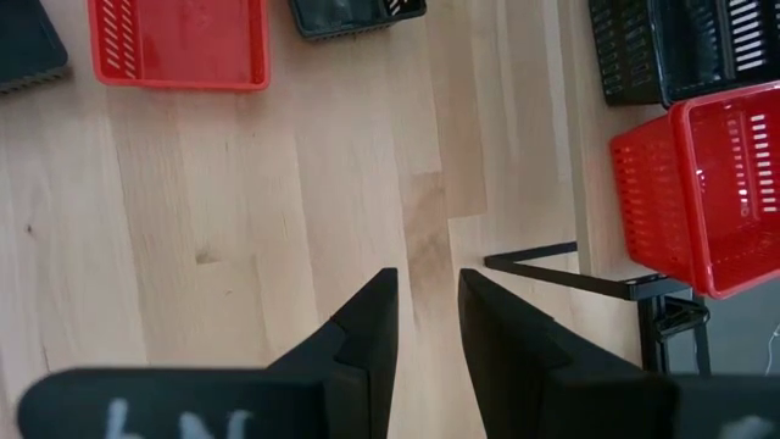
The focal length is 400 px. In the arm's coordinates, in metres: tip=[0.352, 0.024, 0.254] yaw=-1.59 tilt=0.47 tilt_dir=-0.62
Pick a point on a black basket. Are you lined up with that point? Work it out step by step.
Black basket: pixel (684, 49)
Going straight down, the gripper lands at: (320, 246)
Error right in the image ~ 0.258 m
Error up in the image ~ 0.156 m
Image right, in the arm's axes = (cos(yaw), sin(yaw)) = (cos(-1.59), sin(-1.59)) = (-0.019, -1.000)
Image up, in the arm's axes = (-sin(yaw), cos(yaw)) = (1.000, -0.019)
Move = error right * image right + error up * image up = 0.258 * (-0.019, -1.000) + 0.156 * (1.000, -0.019) = (0.151, -0.261) m
Goal = tip + move = (0.352, 0.024) + (0.151, -0.261) = (0.503, -0.237) m
Length of the move = sqrt(0.151**2 + (-0.261)**2) = 0.302 m
Lined up (within 0.02 m)? 0.302 >= 0.02, so no
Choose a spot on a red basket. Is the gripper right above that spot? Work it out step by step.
Red basket: pixel (724, 166)
Going straight down, the gripper lands at: (320, 246)
Error right in the image ~ 0.299 m
Error up in the image ~ 0.068 m
Image right, in the arm's axes = (cos(yaw), sin(yaw)) = (cos(-1.59), sin(-1.59)) = (-0.019, -1.000)
Image up, in the arm's axes = (-sin(yaw), cos(yaw)) = (1.000, -0.019)
Move = error right * image right + error up * image up = 0.299 * (-0.019, -1.000) + 0.068 * (1.000, -0.019) = (0.062, -0.300) m
Goal = tip + move = (0.352, 0.024) + (0.062, -0.300) = (0.414, -0.276) m
Length of the move = sqrt(0.062**2 + (-0.300)**2) = 0.306 m
Lined up (within 0.02 m)? 0.306 >= 0.02, so no
